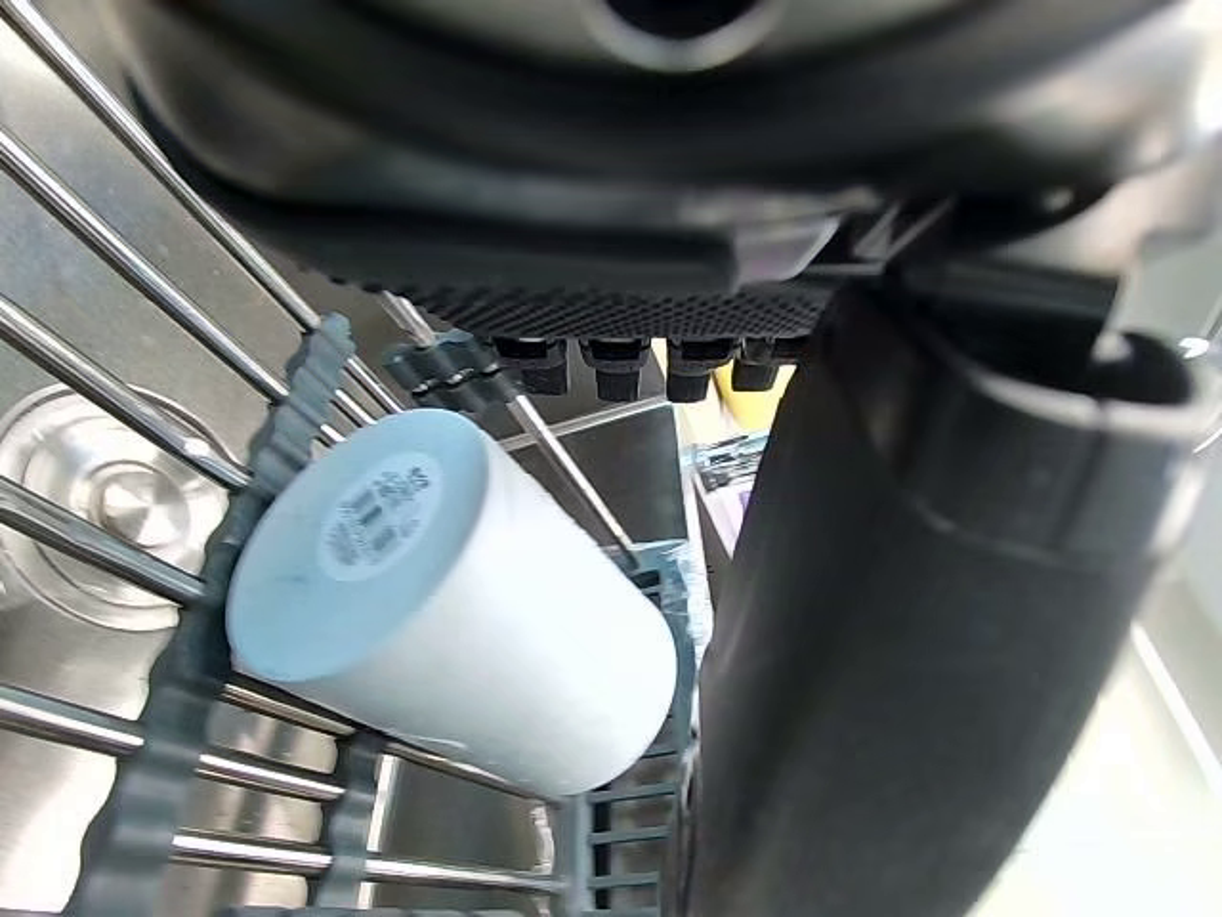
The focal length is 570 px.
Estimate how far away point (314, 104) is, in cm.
4.3
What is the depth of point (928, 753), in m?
0.053
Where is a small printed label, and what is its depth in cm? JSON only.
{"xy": [379, 516], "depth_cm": 12.5}
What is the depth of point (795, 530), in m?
0.058
